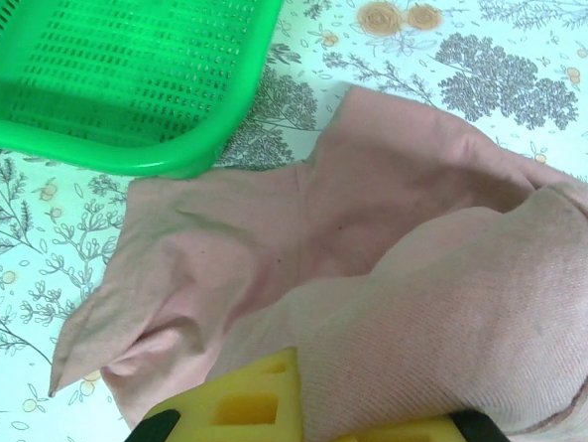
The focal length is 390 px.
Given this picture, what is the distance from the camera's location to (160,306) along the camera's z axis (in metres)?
0.28

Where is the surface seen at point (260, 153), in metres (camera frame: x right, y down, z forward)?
(-0.027, -0.054, 0.310)

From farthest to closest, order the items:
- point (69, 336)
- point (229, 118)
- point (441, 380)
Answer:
1. point (69, 336)
2. point (229, 118)
3. point (441, 380)

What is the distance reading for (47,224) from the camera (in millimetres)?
293

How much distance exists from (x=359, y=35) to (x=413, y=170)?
0.457 feet

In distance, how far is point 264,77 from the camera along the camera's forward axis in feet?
1.08

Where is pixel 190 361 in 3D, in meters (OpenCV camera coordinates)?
(-0.070, 0.096, 0.265)

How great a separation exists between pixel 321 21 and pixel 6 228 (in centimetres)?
30.9

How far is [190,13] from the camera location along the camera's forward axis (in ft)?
1.13

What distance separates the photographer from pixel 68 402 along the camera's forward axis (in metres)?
0.26

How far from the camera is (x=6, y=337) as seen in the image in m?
0.27

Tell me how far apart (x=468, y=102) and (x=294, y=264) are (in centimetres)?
20.3

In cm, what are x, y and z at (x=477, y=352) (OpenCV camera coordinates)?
(3.1, 2.2, 6.4)

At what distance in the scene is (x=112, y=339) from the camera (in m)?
0.26

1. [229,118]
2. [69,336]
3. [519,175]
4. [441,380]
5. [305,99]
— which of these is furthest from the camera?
[305,99]

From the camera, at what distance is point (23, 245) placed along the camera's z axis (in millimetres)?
288

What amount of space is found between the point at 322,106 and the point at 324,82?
0.078ft

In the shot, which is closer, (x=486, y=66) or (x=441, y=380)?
(x=441, y=380)

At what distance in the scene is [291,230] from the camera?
29.2 cm

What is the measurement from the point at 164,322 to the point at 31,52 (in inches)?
10.12

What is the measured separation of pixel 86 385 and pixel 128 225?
4.42 inches
